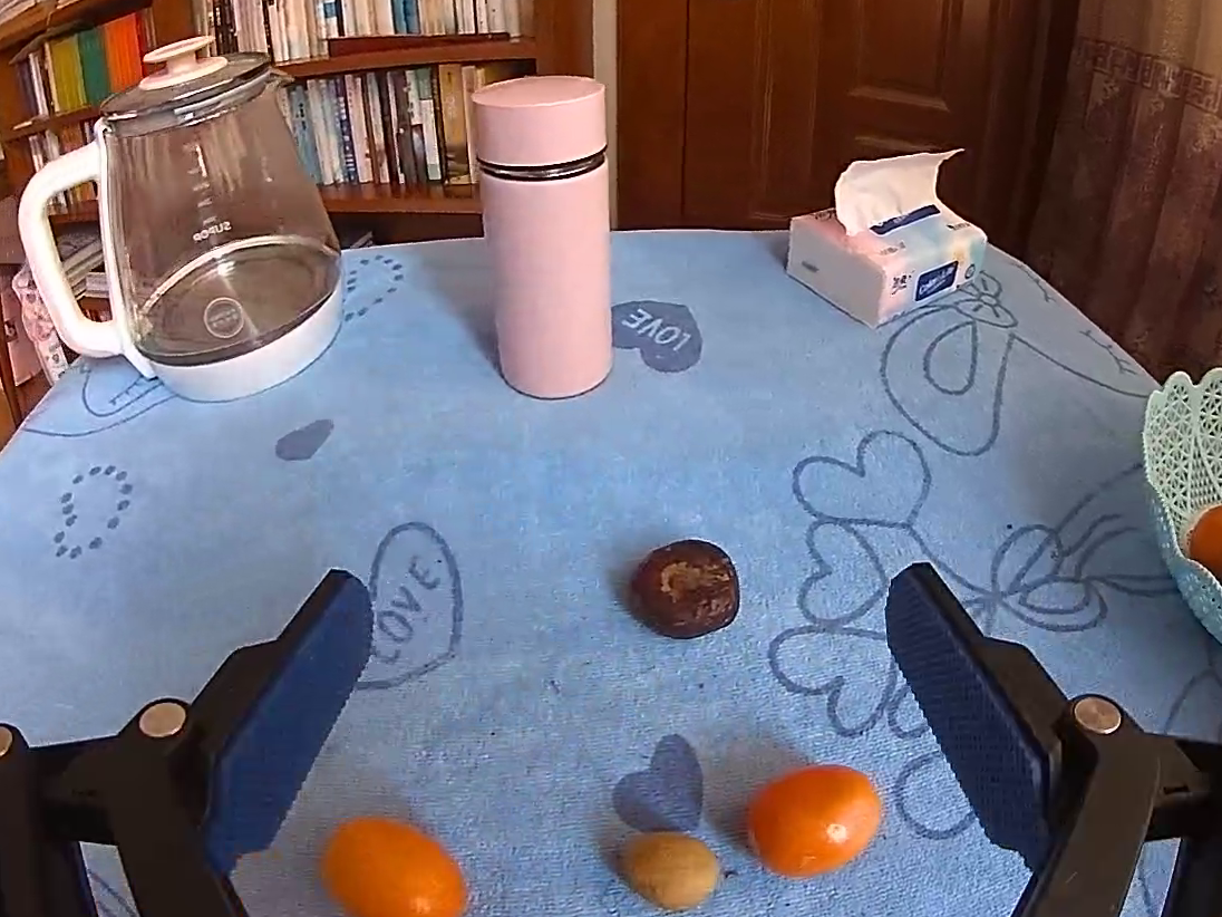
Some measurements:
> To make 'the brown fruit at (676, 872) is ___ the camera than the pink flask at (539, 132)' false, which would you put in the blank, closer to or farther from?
farther from
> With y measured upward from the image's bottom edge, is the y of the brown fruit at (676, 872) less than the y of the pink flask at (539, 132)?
yes
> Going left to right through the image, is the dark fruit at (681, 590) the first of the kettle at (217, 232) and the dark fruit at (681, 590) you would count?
no
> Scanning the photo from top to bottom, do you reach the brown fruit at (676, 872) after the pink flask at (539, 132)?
yes
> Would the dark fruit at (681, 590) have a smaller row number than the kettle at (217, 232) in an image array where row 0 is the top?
no
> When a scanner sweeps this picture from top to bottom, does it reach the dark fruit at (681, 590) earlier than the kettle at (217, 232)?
no
